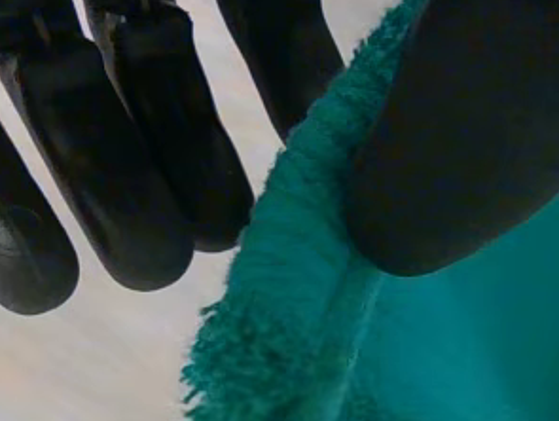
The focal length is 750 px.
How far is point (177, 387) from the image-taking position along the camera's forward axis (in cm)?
52.3

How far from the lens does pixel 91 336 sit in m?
0.529

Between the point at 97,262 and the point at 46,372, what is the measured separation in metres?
0.088

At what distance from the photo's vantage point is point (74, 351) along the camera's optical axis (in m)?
0.526

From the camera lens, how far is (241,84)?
569mm

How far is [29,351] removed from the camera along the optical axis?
1.724ft

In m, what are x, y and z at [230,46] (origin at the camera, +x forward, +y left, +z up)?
(0.575, 0.038, 0.123)

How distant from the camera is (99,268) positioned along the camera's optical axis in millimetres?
539

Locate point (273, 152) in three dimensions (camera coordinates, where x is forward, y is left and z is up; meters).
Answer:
(0.560, 0.005, 0.042)

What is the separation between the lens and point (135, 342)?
528 mm

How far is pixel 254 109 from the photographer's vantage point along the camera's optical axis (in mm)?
566

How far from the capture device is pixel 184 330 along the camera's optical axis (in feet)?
1.743

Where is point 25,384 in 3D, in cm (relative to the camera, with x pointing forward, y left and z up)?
(52.1, 18.5, -12.6)
